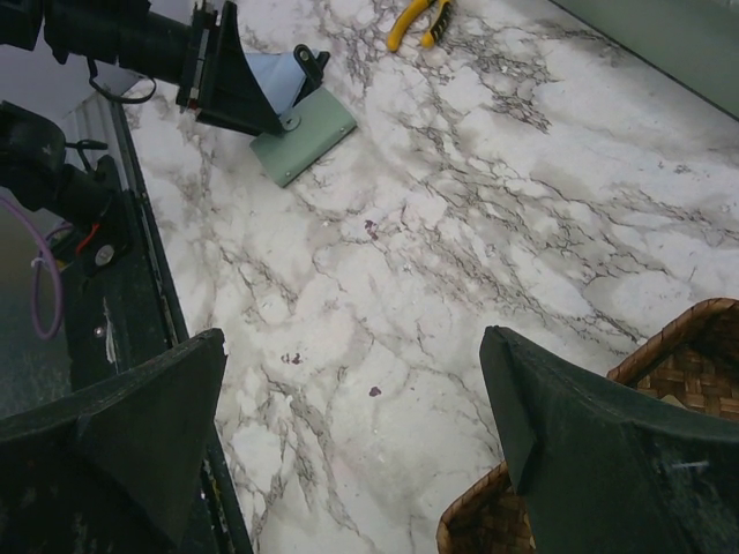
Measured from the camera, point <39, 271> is 59 cm away.
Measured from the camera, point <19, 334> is 56 cm away.
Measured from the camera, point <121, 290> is 51 cm away.
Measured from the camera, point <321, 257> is 42 cm away.
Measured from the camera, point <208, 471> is 38 cm away.
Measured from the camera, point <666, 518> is 6 cm away.
